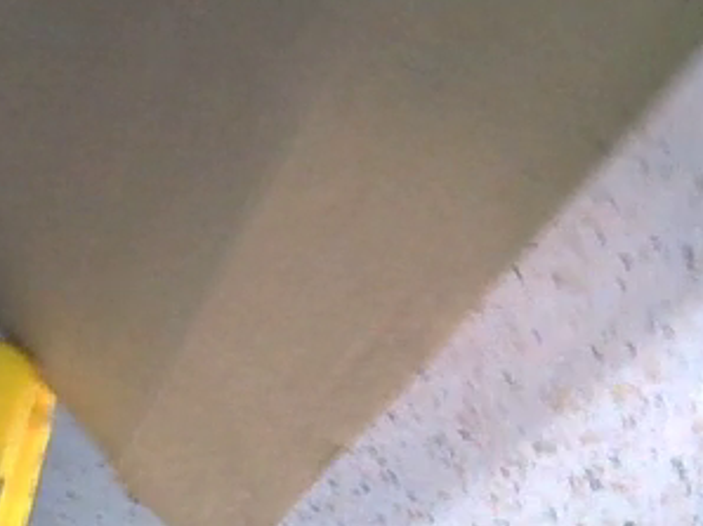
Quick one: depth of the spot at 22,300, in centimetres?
23.1 cm.
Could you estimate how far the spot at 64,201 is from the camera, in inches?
That's 8.0 in.
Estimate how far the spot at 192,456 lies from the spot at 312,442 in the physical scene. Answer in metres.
I'd say 0.038 m.
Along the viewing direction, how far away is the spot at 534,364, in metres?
Looks like 0.227 m.
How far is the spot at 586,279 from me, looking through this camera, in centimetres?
Estimated at 20.8 cm.
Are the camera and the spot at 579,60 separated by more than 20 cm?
No
